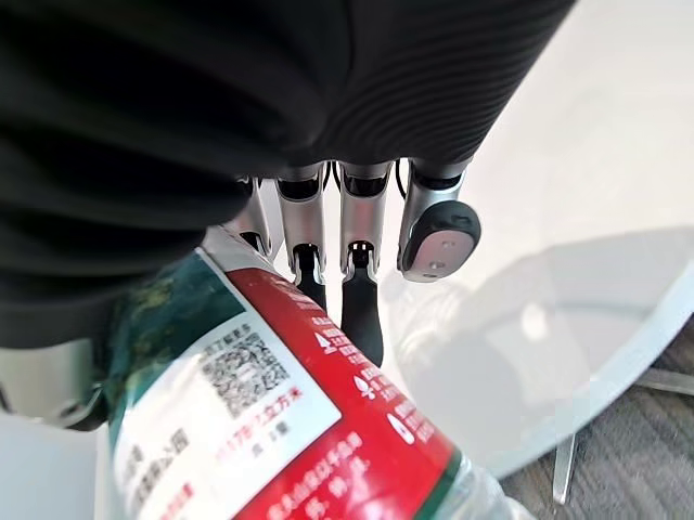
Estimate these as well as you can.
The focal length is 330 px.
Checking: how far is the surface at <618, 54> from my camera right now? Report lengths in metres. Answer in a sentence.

The surface at <618, 54> is at a depth of 0.169 m.

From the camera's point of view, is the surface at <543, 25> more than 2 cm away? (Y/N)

Y

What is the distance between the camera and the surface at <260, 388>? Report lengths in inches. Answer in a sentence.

Seen from the camera, the surface at <260, 388> lies at a depth of 2.4 in.

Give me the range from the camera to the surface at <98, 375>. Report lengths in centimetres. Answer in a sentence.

In this image, the depth of the surface at <98, 375> is roughly 7.3 cm.

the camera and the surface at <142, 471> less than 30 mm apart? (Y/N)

N

